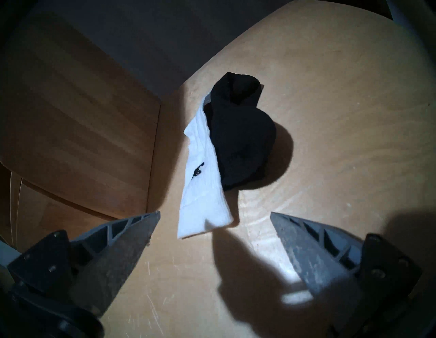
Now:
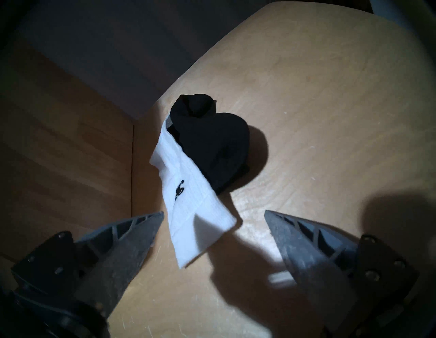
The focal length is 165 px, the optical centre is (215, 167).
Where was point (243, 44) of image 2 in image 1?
[262, 36]
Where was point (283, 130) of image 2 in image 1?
[280, 108]
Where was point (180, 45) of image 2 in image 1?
[208, 33]
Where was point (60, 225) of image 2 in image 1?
[92, 170]
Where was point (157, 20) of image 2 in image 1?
[187, 9]
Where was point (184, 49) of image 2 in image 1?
[211, 37]
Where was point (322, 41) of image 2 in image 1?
[327, 37]
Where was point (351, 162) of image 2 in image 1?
[328, 133]
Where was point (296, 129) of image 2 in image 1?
[290, 107]
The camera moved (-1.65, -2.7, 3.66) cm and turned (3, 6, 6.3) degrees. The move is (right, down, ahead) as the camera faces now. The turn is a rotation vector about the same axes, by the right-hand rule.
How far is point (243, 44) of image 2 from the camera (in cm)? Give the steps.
Match in image 1: (262, 36)
Lens distortion: too large to triangulate
Depth ≈ 26.0 cm
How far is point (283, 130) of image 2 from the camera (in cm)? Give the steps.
Match in image 1: (280, 108)
Lens distortion: small
Corrected for the turn = (280, 108) rotated by (-3, -6, -6.3) degrees = (254, 114)
Disparity in x = 254 − 283 = -29 px
Pixels from centre = 254 − 215 = 39 px
Depth = (focal length × move right − pixels from centre × move ahead) / disparity = (165 × (-1.65) − 39 × 3.66) / (-29) = (-272.25 − 142.74) / (-29) = -414.99 / (-29) = 14.3 cm
